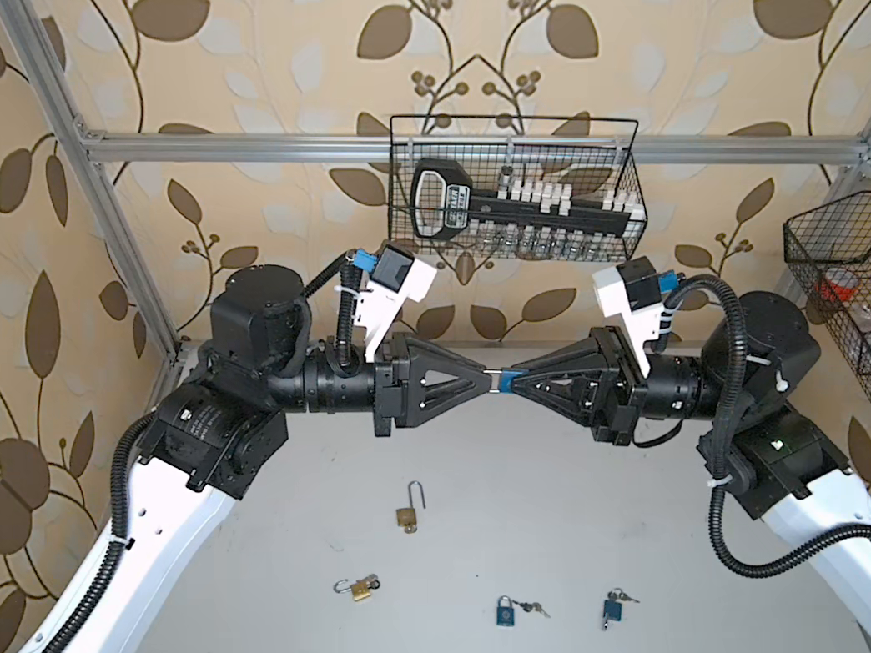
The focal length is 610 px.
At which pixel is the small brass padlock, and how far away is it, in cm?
(360, 590), 90.4 cm
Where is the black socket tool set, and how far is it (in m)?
(532, 224), 0.874 m
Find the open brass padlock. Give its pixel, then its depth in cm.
(406, 518), 98.2 cm
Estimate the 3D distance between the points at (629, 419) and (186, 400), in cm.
34.9
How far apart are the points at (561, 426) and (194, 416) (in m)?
0.305
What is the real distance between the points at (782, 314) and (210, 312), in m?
0.427
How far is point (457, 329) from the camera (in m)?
1.250
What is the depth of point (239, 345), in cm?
43.9
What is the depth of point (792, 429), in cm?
50.1
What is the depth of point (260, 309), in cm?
43.2
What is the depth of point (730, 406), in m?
0.524
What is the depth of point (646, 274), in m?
0.468
